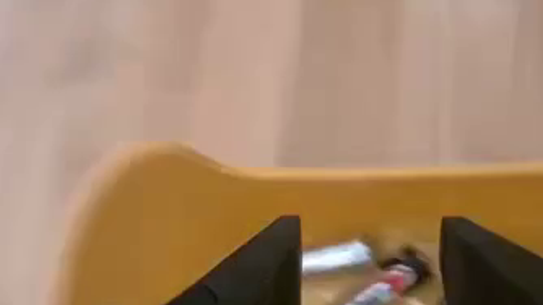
the silvery battery at (345, 255) target offset from the fingertips: Left 0.5 centimetres, down 4.5 centimetres, forward 7.1 centimetres.
